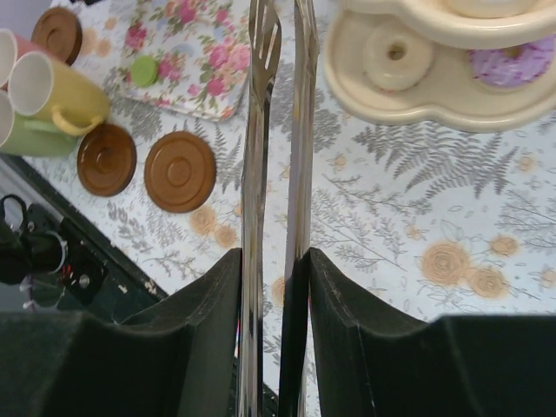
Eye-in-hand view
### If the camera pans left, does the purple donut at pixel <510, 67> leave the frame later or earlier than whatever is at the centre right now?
Earlier.

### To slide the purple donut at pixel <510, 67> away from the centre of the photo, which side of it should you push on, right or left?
Left.

